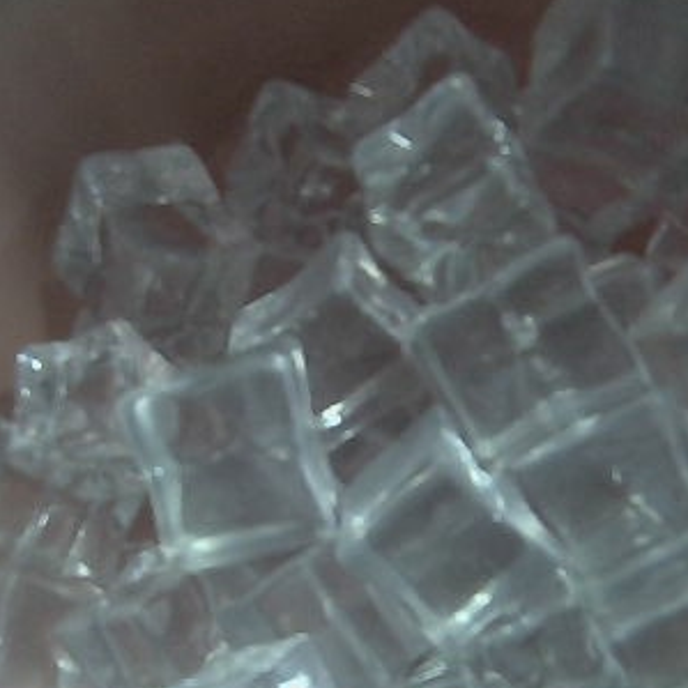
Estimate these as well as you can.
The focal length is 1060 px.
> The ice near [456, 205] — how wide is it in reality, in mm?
22 mm
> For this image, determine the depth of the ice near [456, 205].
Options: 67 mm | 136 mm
136 mm
